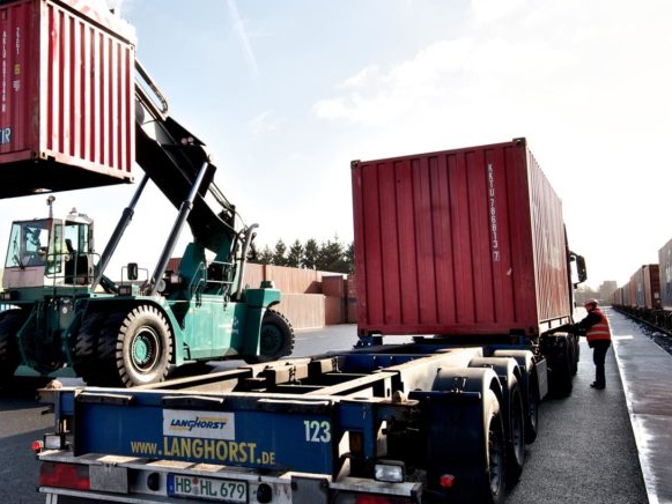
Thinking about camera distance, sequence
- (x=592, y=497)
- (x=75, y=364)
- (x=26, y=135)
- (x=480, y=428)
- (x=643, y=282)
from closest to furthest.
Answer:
(x=480, y=428) < (x=592, y=497) < (x=26, y=135) < (x=75, y=364) < (x=643, y=282)

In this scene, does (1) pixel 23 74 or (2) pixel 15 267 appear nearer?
(1) pixel 23 74

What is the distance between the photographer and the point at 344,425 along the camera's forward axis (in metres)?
3.05

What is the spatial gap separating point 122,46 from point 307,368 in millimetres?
6784

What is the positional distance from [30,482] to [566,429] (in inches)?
240

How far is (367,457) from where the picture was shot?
3.03 metres

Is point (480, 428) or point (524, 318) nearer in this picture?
point (480, 428)

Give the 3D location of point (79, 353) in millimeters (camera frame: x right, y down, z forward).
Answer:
(-3772, 1486, 8991)

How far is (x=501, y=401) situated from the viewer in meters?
5.07

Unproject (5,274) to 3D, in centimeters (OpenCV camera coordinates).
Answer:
(-642, 44, 1168)

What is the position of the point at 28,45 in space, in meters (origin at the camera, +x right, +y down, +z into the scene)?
(-4.06, -2.73, 7.89)

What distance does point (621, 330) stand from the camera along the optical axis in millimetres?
32889

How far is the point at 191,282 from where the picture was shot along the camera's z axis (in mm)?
11856

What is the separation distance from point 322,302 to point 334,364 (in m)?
38.9

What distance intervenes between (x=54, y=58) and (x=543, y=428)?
7855 millimetres

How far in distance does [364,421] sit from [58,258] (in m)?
9.86

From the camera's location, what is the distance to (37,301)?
35.2ft

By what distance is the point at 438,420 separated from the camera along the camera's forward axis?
4.24m

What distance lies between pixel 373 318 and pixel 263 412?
608 cm

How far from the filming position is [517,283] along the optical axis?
8409mm

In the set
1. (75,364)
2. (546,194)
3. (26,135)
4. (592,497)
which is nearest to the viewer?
(592,497)

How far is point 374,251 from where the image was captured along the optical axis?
9205 mm

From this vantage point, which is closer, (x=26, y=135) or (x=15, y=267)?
(x=26, y=135)
